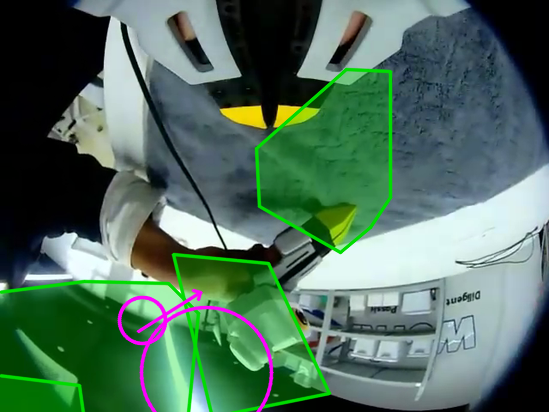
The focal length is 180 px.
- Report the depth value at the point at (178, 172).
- Around 201 millimetres.
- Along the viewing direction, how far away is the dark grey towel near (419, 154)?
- Around 108 millimetres.
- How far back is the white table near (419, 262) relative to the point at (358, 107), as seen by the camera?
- Around 263 millimetres.
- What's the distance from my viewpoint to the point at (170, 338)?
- Around 3033 millimetres.
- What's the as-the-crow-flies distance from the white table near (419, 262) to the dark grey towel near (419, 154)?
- Around 429 millimetres.
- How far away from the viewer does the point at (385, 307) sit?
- Around 1988 millimetres.
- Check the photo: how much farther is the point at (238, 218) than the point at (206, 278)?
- Around 112 millimetres.
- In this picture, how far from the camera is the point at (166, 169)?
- Around 201 millimetres.
